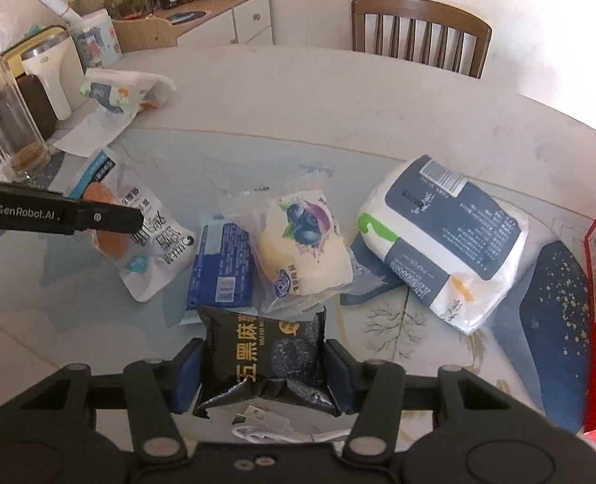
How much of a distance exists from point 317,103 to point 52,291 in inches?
14.21

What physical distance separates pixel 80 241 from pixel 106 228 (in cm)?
13.4

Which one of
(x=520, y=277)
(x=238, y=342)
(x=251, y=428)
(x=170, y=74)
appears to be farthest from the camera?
(x=170, y=74)

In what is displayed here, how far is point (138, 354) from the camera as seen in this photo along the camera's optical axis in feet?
0.685

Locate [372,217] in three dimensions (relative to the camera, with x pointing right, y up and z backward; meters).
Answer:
(0.053, 0.017, -0.244)

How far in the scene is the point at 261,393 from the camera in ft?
0.387

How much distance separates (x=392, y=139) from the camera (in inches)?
14.33

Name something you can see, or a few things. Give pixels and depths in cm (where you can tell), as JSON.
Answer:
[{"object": "yellow blueberry-print cake", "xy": [304, 245], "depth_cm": 21.8}, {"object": "flat blue-and-white wrapped pack", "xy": [222, 263], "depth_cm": 23.1}, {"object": "white USB cable", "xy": [274, 430]}, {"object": "navy-and-white tissue pack", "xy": [443, 235], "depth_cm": 22.0}]

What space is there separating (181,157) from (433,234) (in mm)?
261

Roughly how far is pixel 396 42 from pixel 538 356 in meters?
1.124

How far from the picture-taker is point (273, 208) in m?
0.230

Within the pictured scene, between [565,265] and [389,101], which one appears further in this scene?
[389,101]

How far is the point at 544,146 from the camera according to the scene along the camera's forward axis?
376 mm

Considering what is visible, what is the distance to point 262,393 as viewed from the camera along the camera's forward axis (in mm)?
118

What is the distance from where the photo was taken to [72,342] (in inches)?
8.33

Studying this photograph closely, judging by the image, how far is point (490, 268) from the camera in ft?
0.665

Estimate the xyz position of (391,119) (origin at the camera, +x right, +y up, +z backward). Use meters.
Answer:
(0.113, 0.147, -0.391)

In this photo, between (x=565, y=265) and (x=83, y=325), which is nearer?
(x=83, y=325)
